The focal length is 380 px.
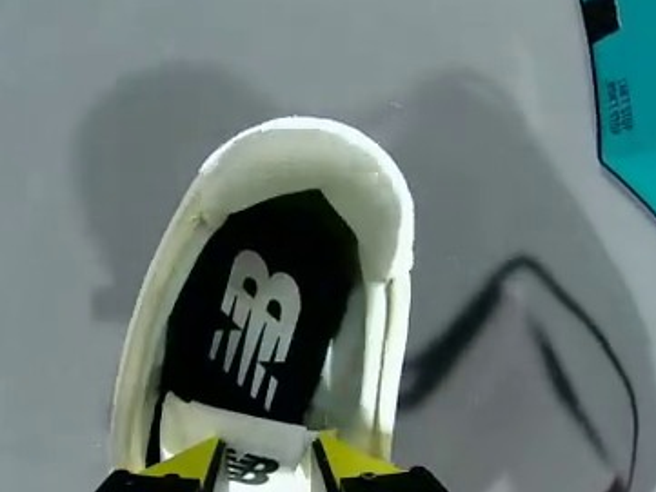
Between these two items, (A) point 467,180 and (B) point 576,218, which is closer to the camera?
(A) point 467,180

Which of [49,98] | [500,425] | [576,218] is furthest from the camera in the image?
[576,218]

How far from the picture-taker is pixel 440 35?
0.217 meters

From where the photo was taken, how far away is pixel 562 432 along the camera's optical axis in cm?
22.1

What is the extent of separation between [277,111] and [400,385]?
0.157 meters

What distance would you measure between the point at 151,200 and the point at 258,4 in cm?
13.1

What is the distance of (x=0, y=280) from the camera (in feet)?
0.493

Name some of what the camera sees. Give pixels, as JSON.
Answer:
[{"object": "black insole", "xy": [271, 309]}, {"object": "tongue", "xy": [258, 491]}]

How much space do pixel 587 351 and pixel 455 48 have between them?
225 mm

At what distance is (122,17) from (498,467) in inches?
14.35

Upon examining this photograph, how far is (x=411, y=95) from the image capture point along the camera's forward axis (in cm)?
20.8

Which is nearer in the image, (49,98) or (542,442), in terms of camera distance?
(49,98)

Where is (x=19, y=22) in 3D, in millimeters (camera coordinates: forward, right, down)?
(159, -188, -159)

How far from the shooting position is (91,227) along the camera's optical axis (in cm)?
16.5

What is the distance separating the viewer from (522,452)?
211 millimetres

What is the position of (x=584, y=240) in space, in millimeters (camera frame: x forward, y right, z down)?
(232, 184, -11)

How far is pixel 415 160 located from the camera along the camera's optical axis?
0.204m

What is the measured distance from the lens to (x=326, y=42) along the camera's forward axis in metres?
0.199
